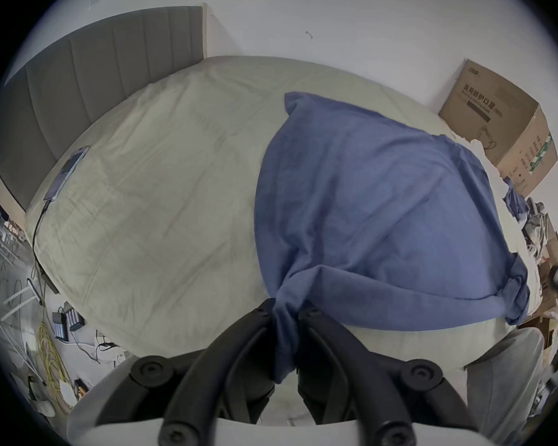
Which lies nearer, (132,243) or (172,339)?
(172,339)

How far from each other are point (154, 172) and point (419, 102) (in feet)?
4.38

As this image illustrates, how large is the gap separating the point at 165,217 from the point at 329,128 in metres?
0.28

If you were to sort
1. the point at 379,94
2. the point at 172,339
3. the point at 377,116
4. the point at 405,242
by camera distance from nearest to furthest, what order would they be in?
the point at 172,339 < the point at 405,242 < the point at 377,116 < the point at 379,94

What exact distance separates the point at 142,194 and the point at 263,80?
450 mm

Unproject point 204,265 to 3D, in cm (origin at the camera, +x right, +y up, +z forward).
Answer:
(-6.3, -3.6, 14.3)

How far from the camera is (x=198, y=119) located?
0.859ft

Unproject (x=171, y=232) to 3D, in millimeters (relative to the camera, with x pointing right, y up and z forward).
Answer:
(-103, -9, 154)

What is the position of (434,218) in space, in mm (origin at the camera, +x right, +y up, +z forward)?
(223, 6, 197)

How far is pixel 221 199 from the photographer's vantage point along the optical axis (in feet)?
0.58

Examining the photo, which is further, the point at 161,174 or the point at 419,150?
the point at 419,150

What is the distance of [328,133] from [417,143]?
250mm

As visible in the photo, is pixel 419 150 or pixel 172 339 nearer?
pixel 172 339

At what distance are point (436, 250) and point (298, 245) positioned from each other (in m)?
0.18

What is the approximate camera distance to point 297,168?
21.0cm

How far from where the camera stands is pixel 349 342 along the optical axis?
0.198 ft

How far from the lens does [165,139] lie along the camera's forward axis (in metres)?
0.23

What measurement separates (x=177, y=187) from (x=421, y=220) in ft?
1.01

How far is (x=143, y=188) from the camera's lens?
0.18 metres

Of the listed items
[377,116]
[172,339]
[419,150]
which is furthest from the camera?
[377,116]

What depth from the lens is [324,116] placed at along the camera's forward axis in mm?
300

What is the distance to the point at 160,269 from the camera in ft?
0.44

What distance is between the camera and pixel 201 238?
0.15 meters
